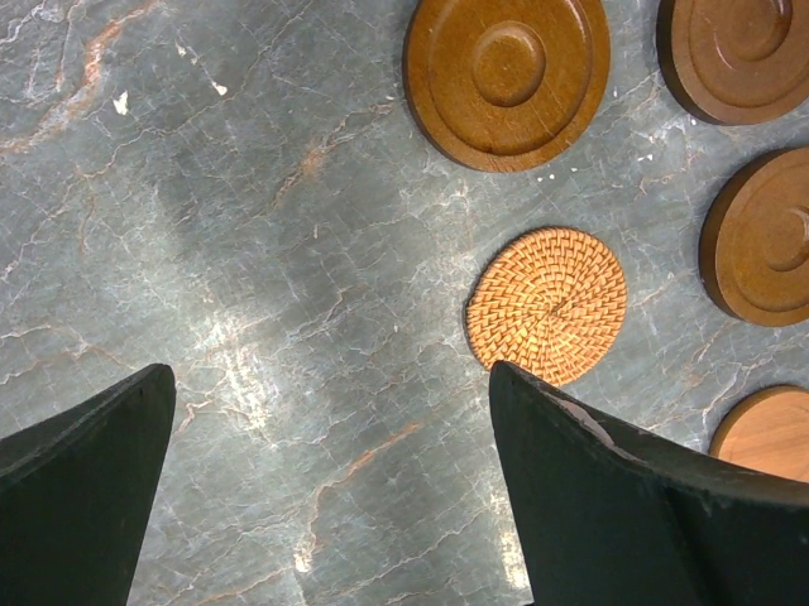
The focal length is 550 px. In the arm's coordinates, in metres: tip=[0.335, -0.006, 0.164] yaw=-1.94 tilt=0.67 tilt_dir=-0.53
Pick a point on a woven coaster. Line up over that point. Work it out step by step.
Woven coaster: pixel (549, 299)
Where the gripper would land: (295, 276)
Offset right in the picture ≈ 0.147 m
Offset up in the picture ≈ -0.018 m
Picture right, in the arm's axes = (cos(yaw), sin(yaw)) = (cos(-1.94), sin(-1.94)) = (-0.361, -0.933)
Picture up, in the arm's axes = (-sin(yaw), cos(yaw)) = (0.933, -0.361)
Move = offset right × picture right + offset up × picture up = 0.147 × (-0.361, -0.933) + (-0.018) × (0.933, -0.361) = (-0.070, -0.131) m
New position = tip + move = (0.335, -0.006) + (-0.070, -0.131) = (0.265, -0.137) m
Distance to move = √((-0.070)² + (-0.131)²) = 0.149 m
Lined up already (within 0.02 m)? 0.149 ≥ 0.02, so no
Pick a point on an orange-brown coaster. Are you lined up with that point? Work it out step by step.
Orange-brown coaster: pixel (507, 59)
Where the gripper would land: (295, 276)
Offset right in the picture ≈ 0.112 m
Offset up in the picture ≈ 0.111 m
Picture right, in the arm's axes = (cos(yaw), sin(yaw)) = (cos(-1.94), sin(-1.94)) = (-0.361, -0.933)
Picture up, in the arm's axes = (-sin(yaw), cos(yaw)) = (0.933, -0.361)
Move = offset right × picture right + offset up × picture up = 0.112 × (-0.361, -0.933) + 0.111 × (0.933, -0.361) = (0.063, -0.145) m
New position = tip + move = (0.335, -0.006) + (0.063, -0.145) = (0.398, -0.151) m
Distance to move = √(0.063² + (-0.145)²) = 0.158 m
Lined up (within 0.02 m)? 0.158 ≥ 0.02, so no
